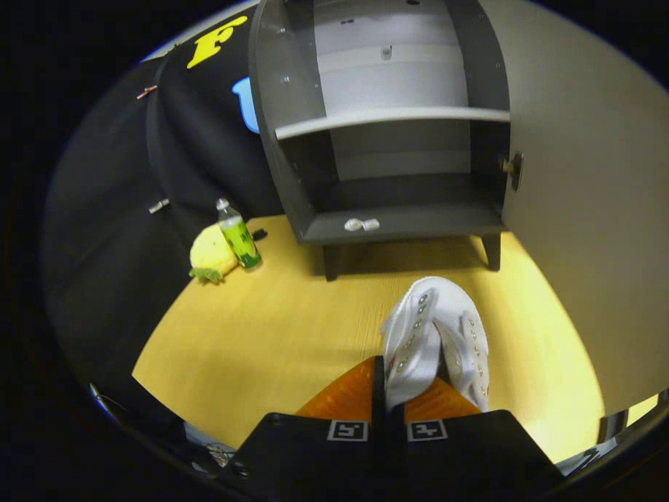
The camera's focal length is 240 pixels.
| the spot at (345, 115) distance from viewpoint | 10.7 inches. |
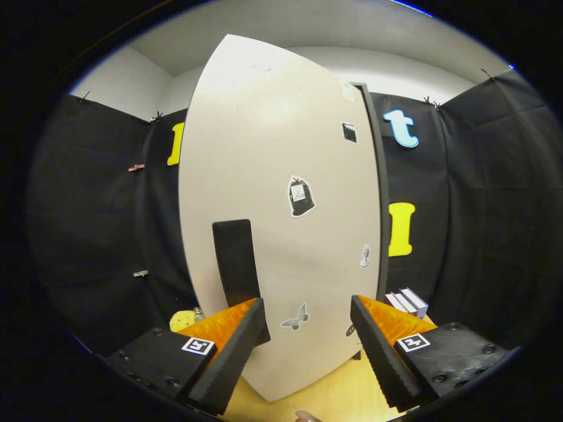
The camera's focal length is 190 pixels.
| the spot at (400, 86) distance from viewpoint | 30.1 inches. |
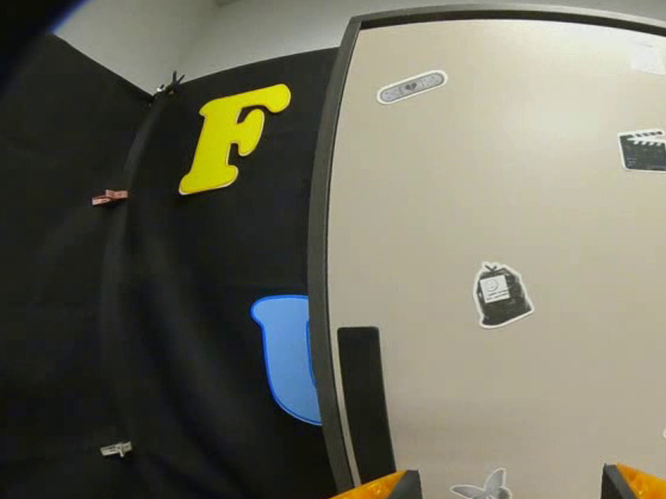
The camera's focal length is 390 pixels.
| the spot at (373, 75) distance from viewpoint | 12.0 inches. |
